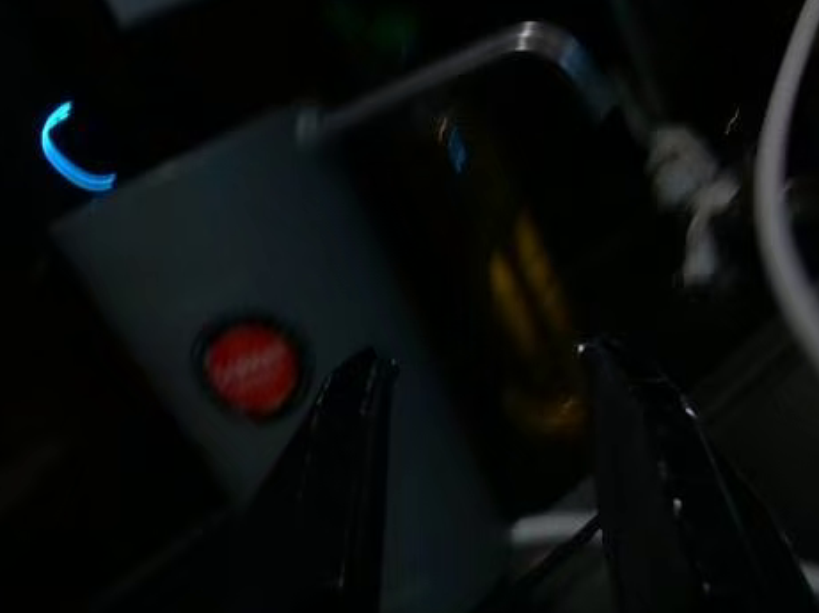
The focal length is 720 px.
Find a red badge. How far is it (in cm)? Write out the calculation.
Pixel: (249, 361)
Edge pixels: (226, 325), (283, 411)
Size in pixels = √((283 − 226)² + (411 − 325)²) = 103 px
True size ≈ 3.8 cm
Depth = focal length × true size / size in pixels = 720 × 3.8 / 103 = 26.6 cm
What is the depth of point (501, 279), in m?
0.389
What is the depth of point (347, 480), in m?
0.075
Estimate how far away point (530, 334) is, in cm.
40.0
